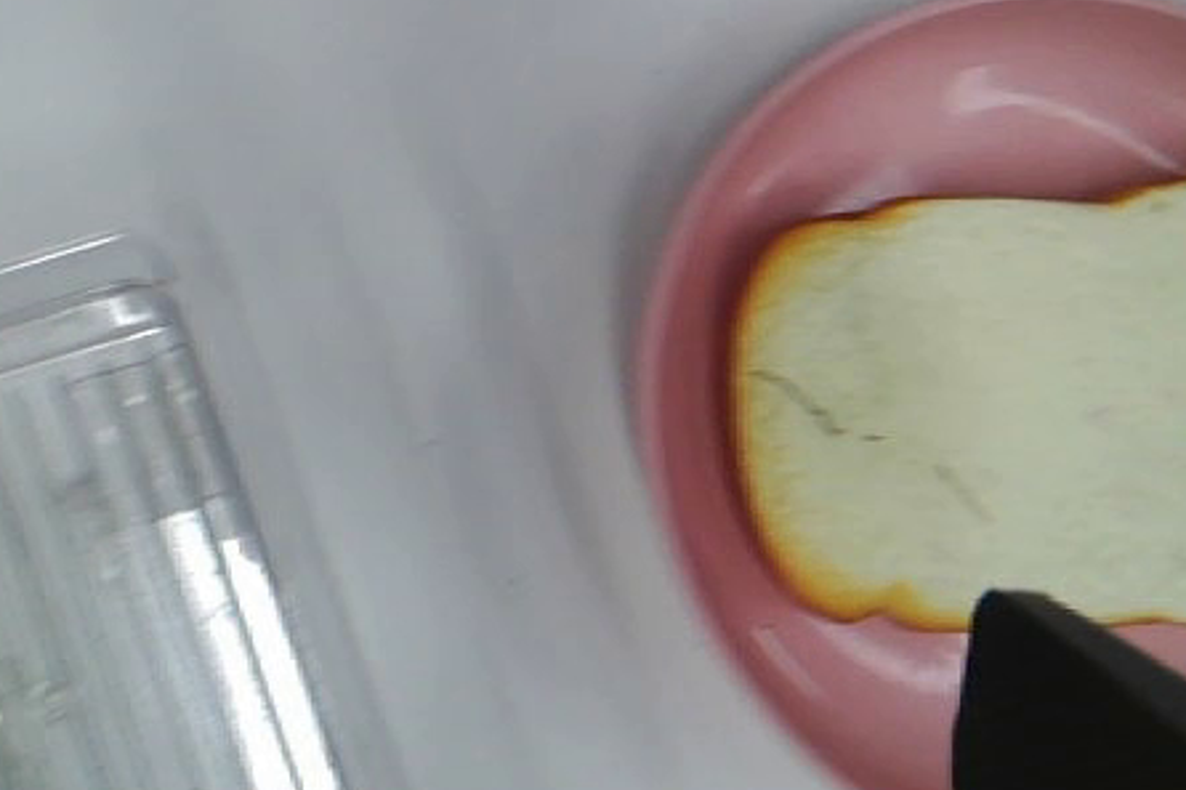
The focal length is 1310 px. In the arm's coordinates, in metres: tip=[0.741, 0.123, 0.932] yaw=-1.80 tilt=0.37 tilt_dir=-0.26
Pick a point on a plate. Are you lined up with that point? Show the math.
Plate: at (1035, 91)
Going straight down, the gripper lands at: (435, 479)
Offset right in the picture ~ 0.146 m
Offset up in the picture ~ 0.099 m
Picture right, in the arm's axes = (cos(yaw), sin(yaw)) = (cos(-1.80), sin(-1.80)) = (-0.227, -0.974)
Picture up, in the arm's axes = (-sin(yaw), cos(yaw)) = (0.974, -0.227)
Move = offset right * picture right + offset up * picture up = 0.146 * (-0.227, -0.974) + 0.099 * (0.974, -0.227) = (0.063, -0.165) m
Target = tip + move = (0.741, 0.123) + (0.063, -0.165) = (0.804, -0.042) m
Distance to move = sqrt(0.063**2 + (-0.165)**2) = 0.177 m
Lined up (within 0.02 m)? 0.177 >= 0.02, so no
